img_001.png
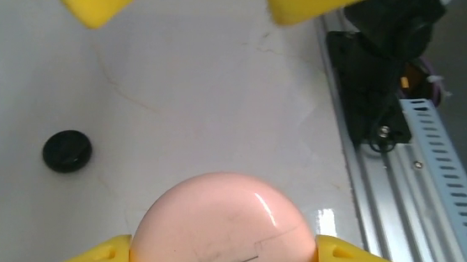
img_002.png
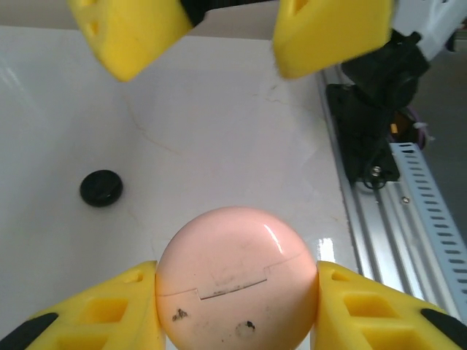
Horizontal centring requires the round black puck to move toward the right.
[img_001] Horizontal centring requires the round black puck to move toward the right.
